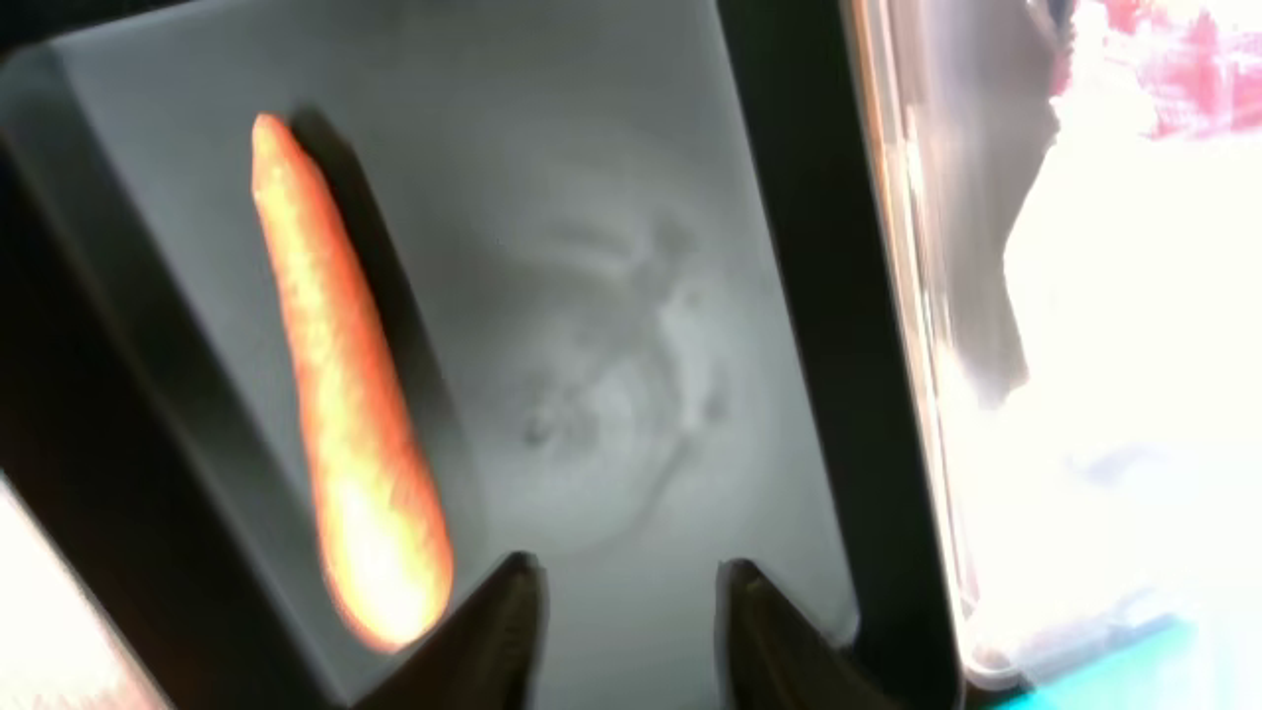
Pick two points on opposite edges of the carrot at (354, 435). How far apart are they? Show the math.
Actual size ≈ 13.2 cm
Endpoints: (271, 116), (409, 641)
Apparent size = sqrt((409 - 271)^2 + (641 - 116)^2) = 543 px
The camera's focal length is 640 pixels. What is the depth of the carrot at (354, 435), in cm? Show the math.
Distance from the camera = focal length * actual size / apparent size = 640 * 13.2 / 543 = 15.6 cm
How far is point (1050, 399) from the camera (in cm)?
22.3
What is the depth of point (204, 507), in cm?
16.3
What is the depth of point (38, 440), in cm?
13.5
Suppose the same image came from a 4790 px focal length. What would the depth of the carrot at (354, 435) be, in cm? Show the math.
Distance from the camera = focal length * actual size / apparent size = 4790 * 13.2 / 543 = 116.4 cm
